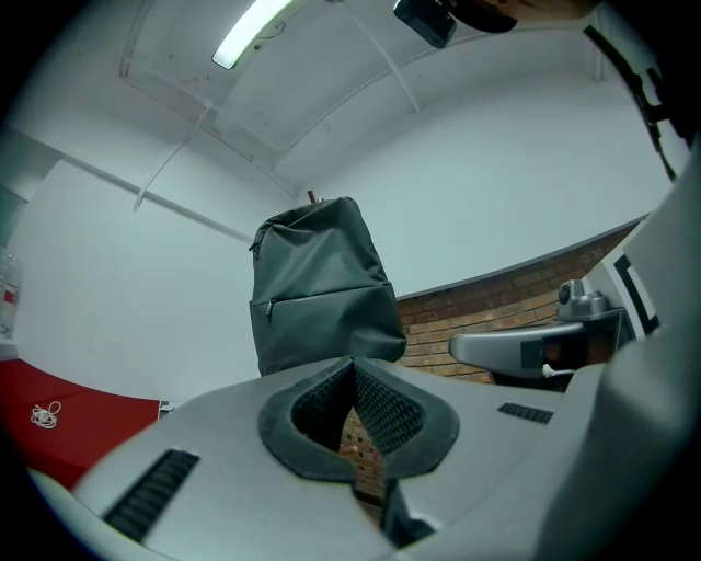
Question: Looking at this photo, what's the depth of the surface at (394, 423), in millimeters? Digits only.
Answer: 63

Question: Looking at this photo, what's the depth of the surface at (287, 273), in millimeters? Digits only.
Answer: 325

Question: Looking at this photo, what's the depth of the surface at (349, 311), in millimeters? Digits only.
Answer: 284

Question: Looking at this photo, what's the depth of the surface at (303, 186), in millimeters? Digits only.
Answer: 1899

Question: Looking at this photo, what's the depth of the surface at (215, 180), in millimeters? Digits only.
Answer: 1121

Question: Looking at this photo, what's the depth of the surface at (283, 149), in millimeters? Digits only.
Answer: 1477

